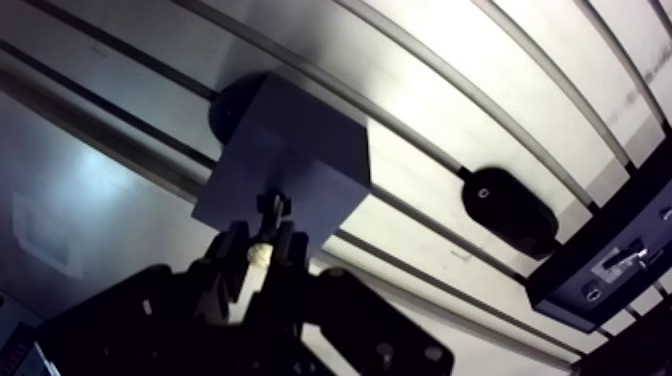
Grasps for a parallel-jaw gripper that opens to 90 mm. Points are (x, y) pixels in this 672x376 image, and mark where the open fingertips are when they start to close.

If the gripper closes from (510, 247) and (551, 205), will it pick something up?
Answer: Yes

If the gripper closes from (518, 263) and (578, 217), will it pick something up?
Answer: No

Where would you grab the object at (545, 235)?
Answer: [[474, 242], [562, 185]]

